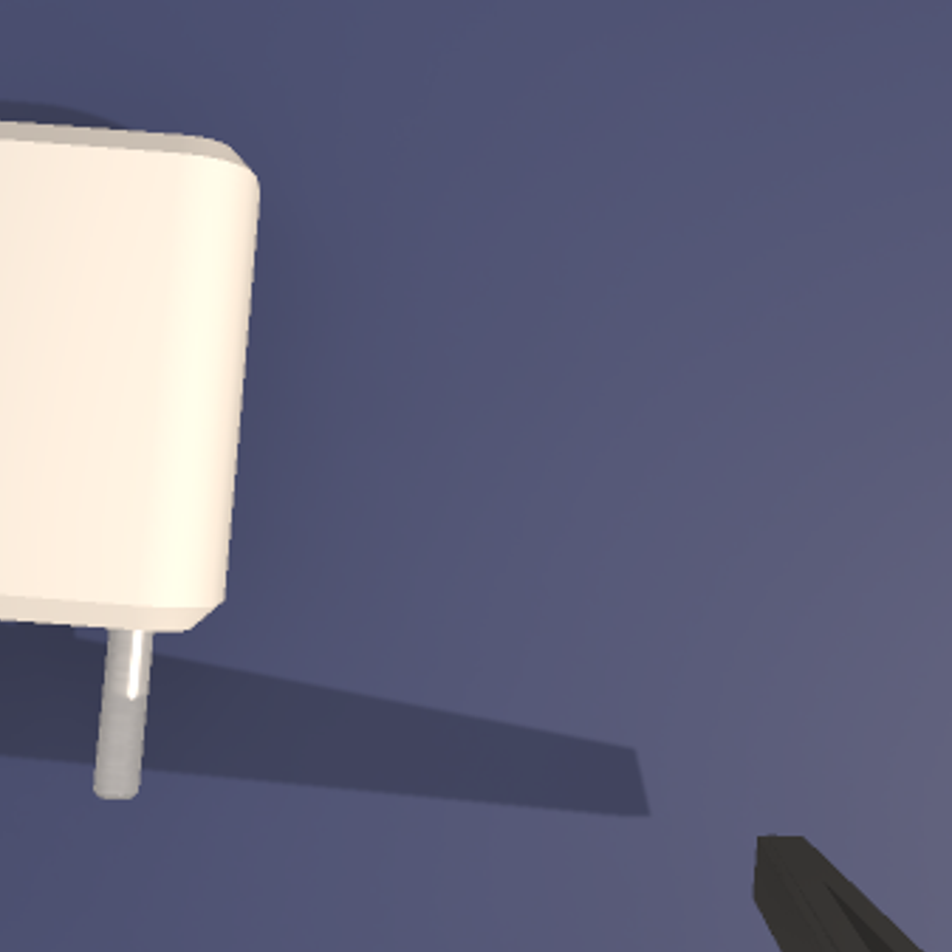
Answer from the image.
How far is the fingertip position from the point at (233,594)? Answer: It's 2.8 cm.
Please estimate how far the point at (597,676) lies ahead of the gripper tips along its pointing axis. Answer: Approx. 1.7 cm.
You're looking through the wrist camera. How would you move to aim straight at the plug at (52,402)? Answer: Jog 2.5 cm to the left and 4.3 cm up.
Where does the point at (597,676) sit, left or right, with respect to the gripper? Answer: Pretty sure it's right.
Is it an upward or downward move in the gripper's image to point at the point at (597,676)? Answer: Up, in the image.
